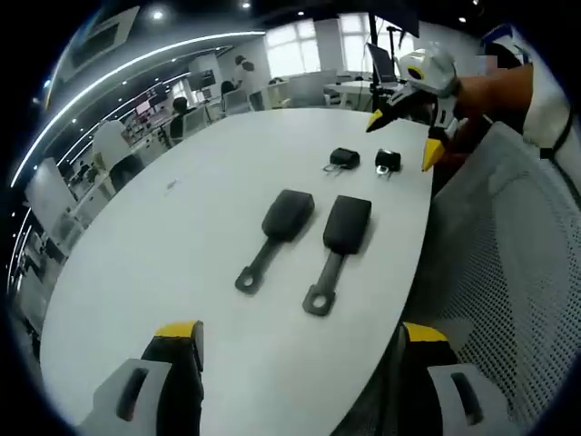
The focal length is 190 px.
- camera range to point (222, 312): 0.190 m
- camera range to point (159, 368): 0.048 m
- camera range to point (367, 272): 0.202 m
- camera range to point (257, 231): 0.267 m
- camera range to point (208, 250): 0.251 m
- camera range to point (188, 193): 0.367 m
